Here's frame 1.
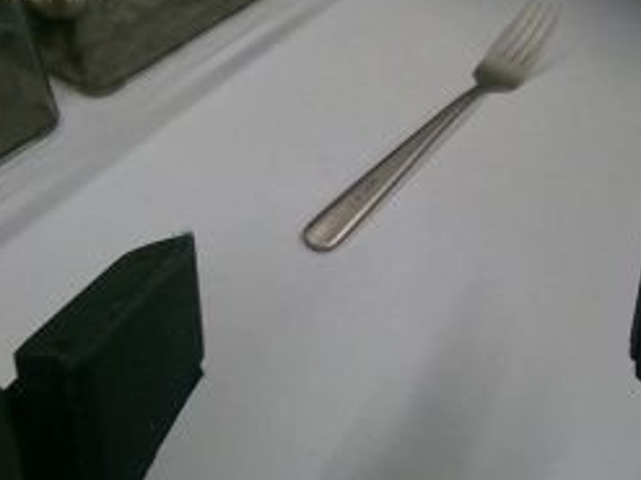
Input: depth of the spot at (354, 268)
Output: about 19.0 centimetres
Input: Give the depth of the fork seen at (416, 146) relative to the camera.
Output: about 23.2 centimetres
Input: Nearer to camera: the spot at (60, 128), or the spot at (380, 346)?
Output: the spot at (380, 346)
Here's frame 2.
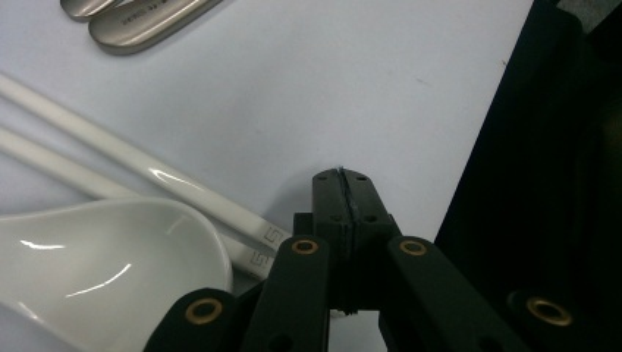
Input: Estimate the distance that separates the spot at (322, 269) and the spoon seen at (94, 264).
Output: about 6.6 centimetres
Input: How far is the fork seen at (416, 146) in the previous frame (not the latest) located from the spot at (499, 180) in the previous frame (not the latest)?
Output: about 3.7 centimetres
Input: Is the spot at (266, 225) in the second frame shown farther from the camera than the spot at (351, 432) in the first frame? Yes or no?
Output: no
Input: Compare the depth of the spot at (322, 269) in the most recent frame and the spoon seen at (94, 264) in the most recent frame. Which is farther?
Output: the spoon seen at (94, 264) in the most recent frame
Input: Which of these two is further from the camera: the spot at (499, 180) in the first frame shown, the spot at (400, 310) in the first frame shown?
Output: the spot at (499, 180) in the first frame shown
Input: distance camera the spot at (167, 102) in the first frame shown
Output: about 24.2 centimetres
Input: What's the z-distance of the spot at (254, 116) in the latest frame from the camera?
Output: about 11.9 centimetres
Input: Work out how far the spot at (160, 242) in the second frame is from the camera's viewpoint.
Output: about 8.9 centimetres
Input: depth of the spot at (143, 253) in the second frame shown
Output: about 8.9 centimetres
